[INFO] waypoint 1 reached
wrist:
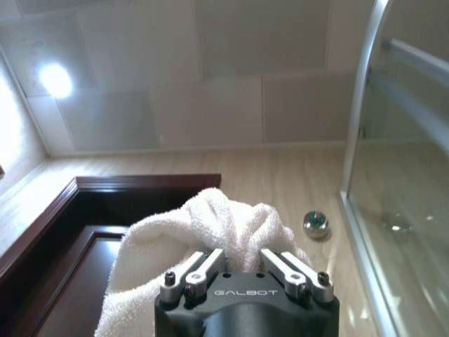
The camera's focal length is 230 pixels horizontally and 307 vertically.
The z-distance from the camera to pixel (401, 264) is 620 millimetres.
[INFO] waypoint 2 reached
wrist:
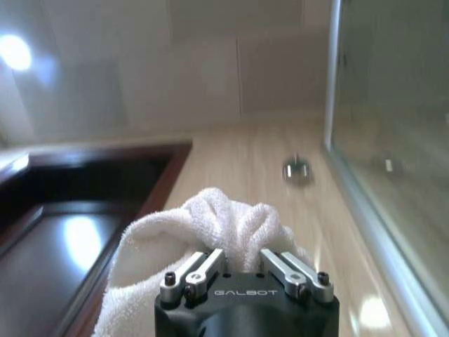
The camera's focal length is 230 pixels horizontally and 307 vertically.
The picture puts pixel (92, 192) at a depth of 1004 millimetres.
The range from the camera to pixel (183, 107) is 1208 millimetres.
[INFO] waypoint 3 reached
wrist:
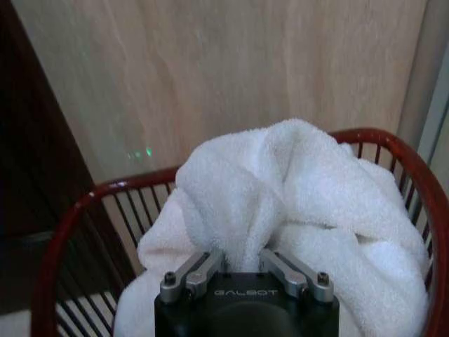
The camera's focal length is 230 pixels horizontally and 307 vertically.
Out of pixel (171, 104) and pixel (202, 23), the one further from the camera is pixel (171, 104).
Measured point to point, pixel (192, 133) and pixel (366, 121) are 325 millimetres apart.
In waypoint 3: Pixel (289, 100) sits 414 millimetres from the camera.
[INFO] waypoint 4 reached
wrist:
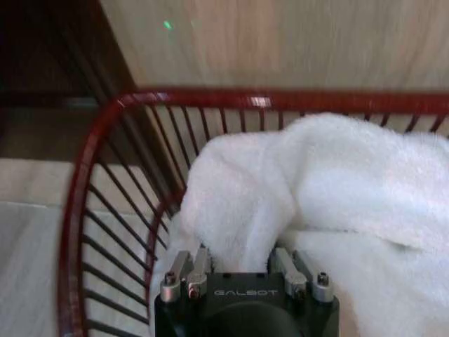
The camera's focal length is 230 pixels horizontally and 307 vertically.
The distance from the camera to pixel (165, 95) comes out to 235 millimetres.
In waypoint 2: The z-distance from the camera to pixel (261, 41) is 1081 millimetres.
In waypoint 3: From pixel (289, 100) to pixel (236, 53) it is 114 millimetres.
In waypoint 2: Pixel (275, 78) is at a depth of 1129 millimetres.
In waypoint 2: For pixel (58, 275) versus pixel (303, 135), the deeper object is pixel (303, 135).
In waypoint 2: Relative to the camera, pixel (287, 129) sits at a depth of 1029 millimetres.
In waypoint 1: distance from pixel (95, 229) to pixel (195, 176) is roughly 539 millimetres
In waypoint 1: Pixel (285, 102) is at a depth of 1199 millimetres.
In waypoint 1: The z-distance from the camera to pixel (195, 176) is 1150 millimetres.
